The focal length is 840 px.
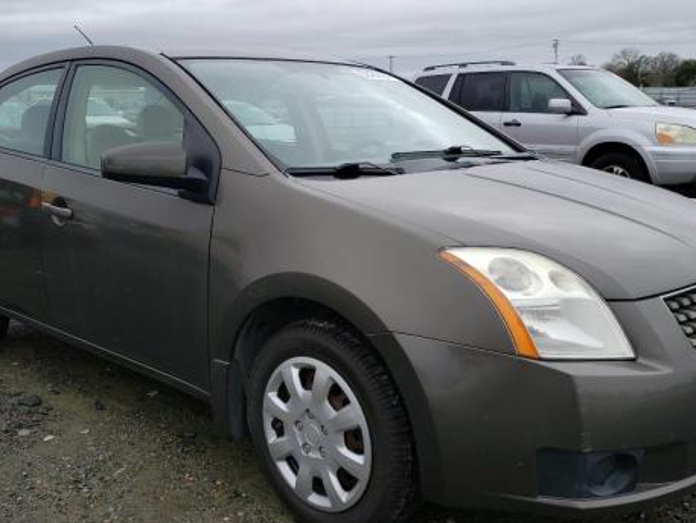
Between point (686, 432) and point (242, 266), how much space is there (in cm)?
147

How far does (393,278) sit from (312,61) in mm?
1815

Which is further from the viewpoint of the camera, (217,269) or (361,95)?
(361,95)

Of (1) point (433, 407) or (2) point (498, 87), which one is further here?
(2) point (498, 87)

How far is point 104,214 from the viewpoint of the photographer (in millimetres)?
3378

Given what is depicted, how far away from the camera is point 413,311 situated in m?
2.39

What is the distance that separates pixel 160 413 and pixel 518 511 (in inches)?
80.6

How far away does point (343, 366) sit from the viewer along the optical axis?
2557 millimetres

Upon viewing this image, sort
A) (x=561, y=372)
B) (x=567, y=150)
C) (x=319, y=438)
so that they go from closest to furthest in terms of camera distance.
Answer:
(x=561, y=372), (x=319, y=438), (x=567, y=150)

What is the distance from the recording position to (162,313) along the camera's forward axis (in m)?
3.18

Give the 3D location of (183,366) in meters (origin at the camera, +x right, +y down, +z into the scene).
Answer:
(-0.62, 0.40, 3.17)

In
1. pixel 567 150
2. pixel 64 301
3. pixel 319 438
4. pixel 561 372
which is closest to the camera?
pixel 561 372

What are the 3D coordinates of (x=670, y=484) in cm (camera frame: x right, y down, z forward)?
(90, 62, 233)

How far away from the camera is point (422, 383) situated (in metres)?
2.37

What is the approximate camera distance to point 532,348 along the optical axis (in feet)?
7.37

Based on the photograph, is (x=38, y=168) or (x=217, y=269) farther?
(x=38, y=168)

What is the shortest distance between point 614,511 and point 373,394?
745 millimetres

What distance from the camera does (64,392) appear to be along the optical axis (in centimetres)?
417

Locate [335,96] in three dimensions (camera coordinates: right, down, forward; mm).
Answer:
(-53, -718, 3659)

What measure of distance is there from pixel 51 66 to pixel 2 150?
51cm

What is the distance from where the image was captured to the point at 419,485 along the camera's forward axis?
252 centimetres

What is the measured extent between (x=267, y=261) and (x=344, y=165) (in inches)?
20.3

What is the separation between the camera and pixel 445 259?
7.83ft
